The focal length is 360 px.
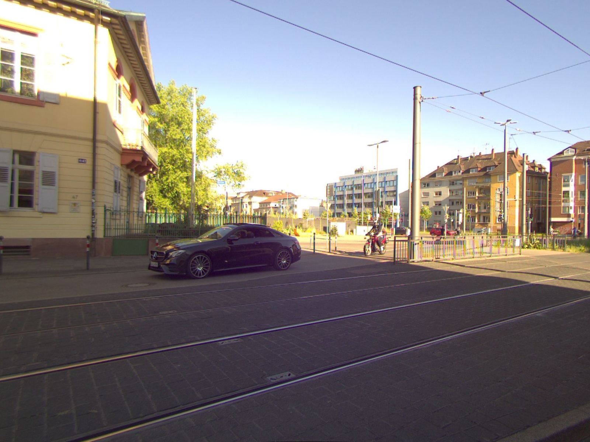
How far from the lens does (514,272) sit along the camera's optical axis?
393 inches

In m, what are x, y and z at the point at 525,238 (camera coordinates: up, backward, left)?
(-1.05, -22.36, -14.60)

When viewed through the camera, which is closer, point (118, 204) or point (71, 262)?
point (71, 262)

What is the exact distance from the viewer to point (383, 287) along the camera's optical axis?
7758 mm

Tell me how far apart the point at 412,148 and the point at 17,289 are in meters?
12.4

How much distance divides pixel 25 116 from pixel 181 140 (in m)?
39.9

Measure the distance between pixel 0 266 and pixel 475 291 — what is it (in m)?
12.6

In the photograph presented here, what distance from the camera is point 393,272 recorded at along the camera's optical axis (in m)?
10.1

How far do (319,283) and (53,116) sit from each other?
11.7m

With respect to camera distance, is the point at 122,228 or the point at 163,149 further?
the point at 163,149

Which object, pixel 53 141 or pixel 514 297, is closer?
pixel 514 297

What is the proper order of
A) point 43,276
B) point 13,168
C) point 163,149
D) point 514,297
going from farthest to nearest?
point 163,149 > point 13,168 > point 43,276 > point 514,297

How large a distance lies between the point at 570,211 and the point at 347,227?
55.5 m

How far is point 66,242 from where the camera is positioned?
45.0ft

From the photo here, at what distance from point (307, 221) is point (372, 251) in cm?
3619

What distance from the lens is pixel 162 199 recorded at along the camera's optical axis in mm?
54207

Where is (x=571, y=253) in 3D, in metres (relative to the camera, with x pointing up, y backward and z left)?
(-1.54, -17.41, -13.68)

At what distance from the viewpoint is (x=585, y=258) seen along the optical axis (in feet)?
50.2

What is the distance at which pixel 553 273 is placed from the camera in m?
10.1

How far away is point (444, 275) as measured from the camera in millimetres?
9542

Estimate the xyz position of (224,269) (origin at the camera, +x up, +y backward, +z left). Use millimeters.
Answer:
(-1394, -10987, 2100)

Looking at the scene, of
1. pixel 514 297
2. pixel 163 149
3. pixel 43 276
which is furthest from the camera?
pixel 163 149

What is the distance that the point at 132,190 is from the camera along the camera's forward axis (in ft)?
64.7
